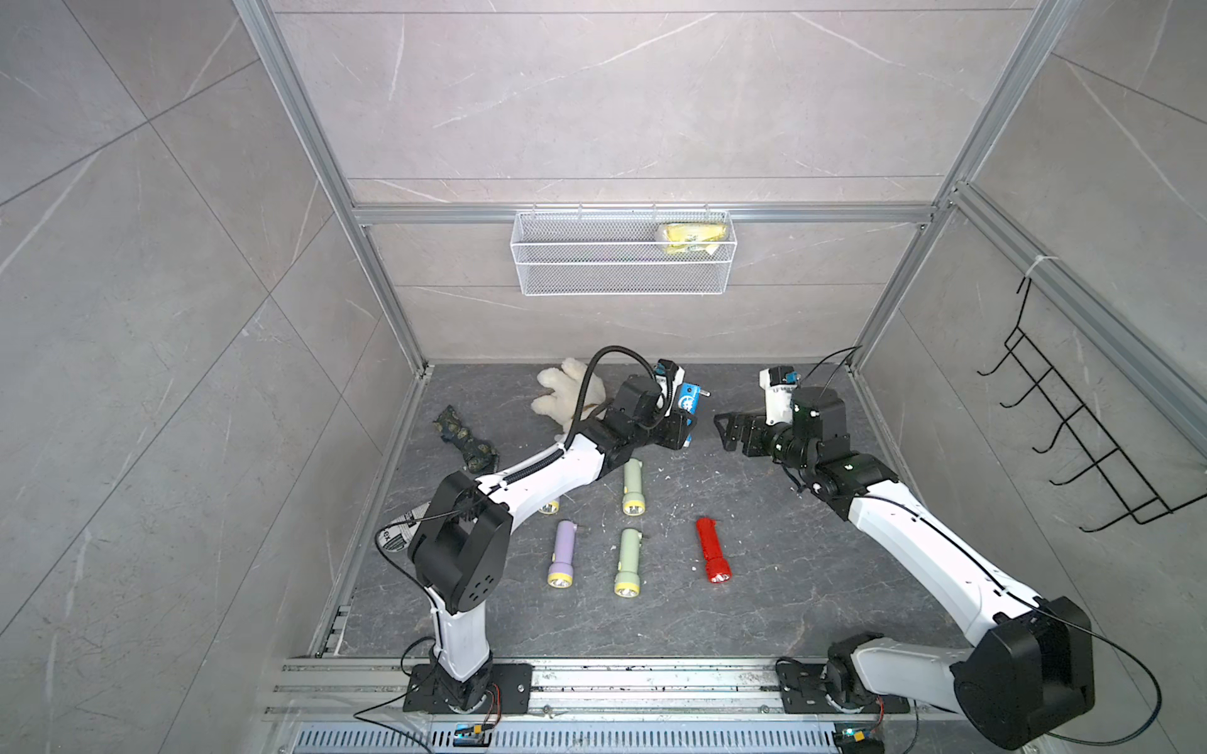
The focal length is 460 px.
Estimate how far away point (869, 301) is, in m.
1.122
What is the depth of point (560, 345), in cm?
124.4
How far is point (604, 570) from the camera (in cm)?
88.2
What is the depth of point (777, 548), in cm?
90.9
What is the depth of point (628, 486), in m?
0.964
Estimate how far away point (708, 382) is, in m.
1.195
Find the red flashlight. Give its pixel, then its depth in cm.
(718, 567), 85.0 cm
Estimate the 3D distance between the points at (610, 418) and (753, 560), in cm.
44.6
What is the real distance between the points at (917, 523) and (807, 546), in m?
0.439
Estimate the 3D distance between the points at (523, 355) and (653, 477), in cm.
51.4
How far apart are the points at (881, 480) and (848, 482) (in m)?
0.038
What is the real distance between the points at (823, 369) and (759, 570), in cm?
60.4
